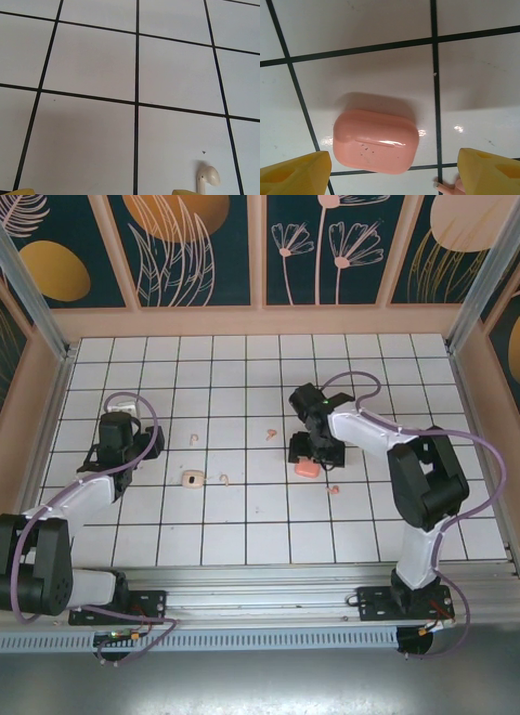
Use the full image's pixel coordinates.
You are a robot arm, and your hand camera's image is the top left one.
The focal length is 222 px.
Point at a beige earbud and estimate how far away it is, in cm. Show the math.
Position in the image: (207, 178)
Edge pixels: (197, 180), (219, 180)
Size in the image = 219 - 197 = 22 px
Actual size ≈ 2.0 cm
Depth = focal length × actual size / size in the image = 222 × 2.0 / 22 = 20.2 cm
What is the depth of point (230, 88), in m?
0.253
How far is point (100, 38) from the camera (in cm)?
26.3
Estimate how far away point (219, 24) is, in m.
0.300
